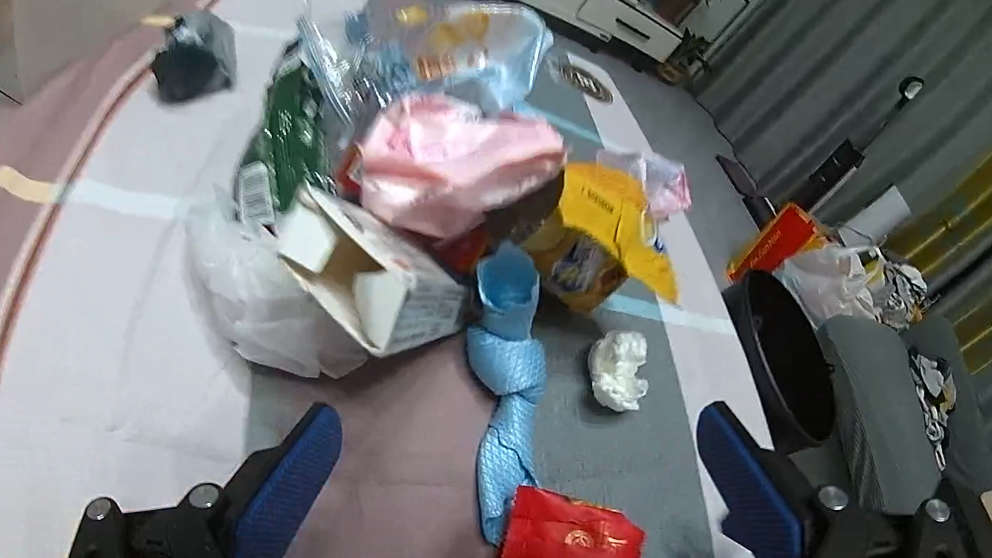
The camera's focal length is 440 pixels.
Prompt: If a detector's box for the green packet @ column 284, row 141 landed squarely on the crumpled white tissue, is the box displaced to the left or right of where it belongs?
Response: right

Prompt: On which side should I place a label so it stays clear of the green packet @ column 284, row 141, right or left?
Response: right

